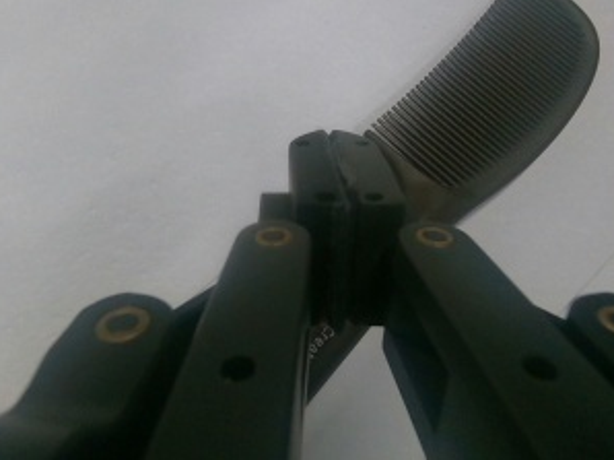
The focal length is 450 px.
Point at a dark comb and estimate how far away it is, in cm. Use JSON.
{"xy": [479, 118], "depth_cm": 16.4}
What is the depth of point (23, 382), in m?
0.141
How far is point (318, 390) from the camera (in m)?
0.148
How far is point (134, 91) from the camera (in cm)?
16.0
